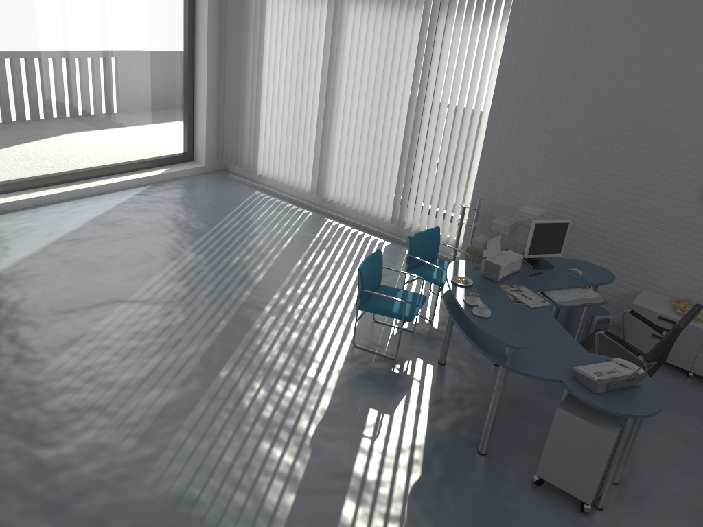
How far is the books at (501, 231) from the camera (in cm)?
621.1
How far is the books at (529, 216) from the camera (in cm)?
599.3
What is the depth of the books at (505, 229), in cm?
620.3
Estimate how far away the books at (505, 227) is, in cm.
619.3
